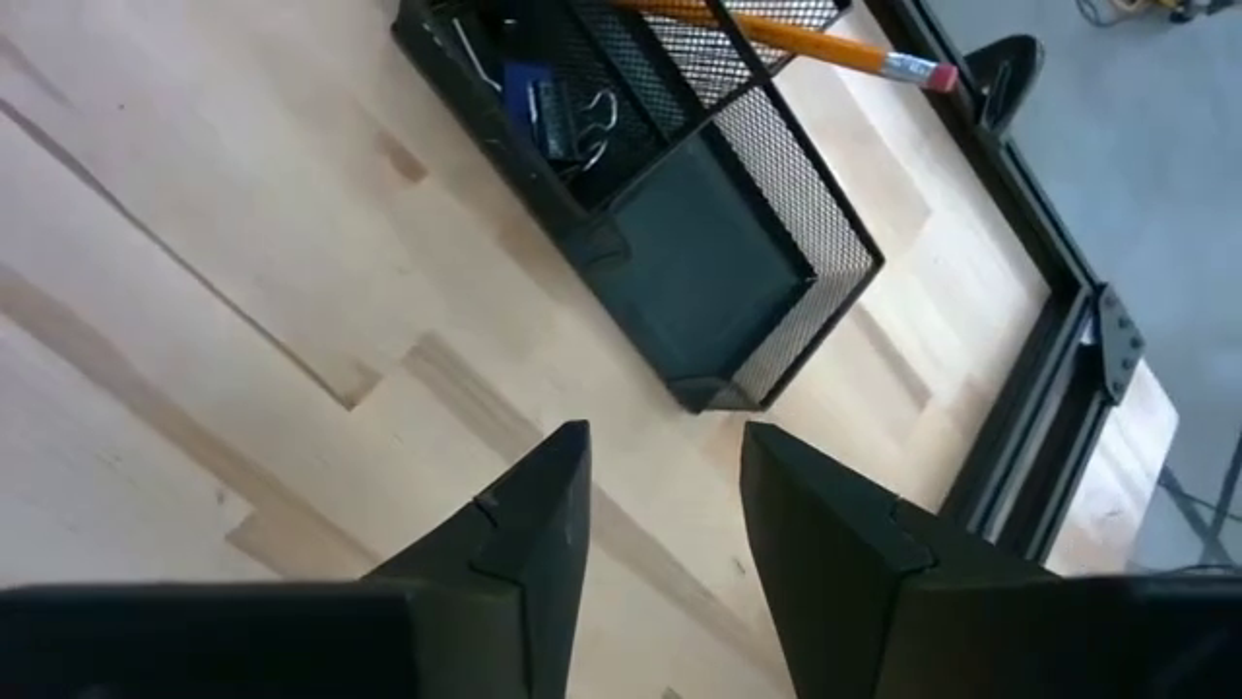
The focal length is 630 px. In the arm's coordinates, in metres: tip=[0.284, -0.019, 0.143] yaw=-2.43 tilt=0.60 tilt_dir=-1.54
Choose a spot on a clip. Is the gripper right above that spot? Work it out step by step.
Clip: at (563, 117)
Spot straight below the gripper: (487, 428)
Gap right in the picture ≈ 0.021 m
Gap up in the picture ≈ 0.124 m
Picture right, in the arm's axes = (cos(yaw), sin(yaw)) = (cos(-2.43), sin(-2.43)) = (-0.757, -0.653)
Picture up, in the arm's axes = (-sin(yaw), cos(yaw)) = (0.653, -0.757)
Move = gap right × picture right + gap up × picture up = 0.021 × (-0.757, -0.653) + 0.124 × (0.653, -0.757) = (0.065, -0.108) m
Target = tip + move = (0.284, -0.019) + (0.065, -0.108) = (0.349, -0.127) m
Length of the move = √(0.065² + (-0.108)²) = 0.126 m
Lined up (within 0.02 m)? 0.126 ≥ 0.02, so no
